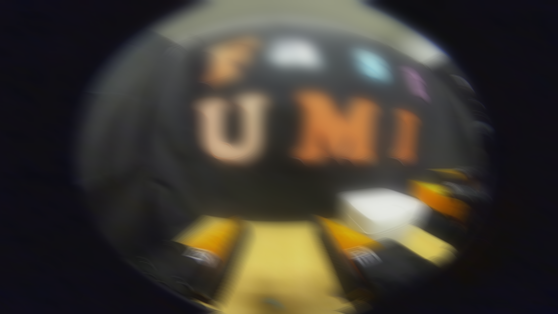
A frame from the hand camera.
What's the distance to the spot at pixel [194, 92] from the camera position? Roughly 0.495 meters
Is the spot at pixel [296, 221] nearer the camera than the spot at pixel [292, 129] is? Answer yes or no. No
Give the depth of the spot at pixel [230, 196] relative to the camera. Roughly 0.569 meters
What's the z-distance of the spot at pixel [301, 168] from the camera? Roughly 0.529 meters
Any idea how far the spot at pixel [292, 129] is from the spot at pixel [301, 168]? Roughly 0.173 meters
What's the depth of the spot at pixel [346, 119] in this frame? Roughly 0.473 meters
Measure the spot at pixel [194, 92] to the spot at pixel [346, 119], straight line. Roughly 0.688 meters
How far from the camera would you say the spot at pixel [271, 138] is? Roughly 0.510 meters
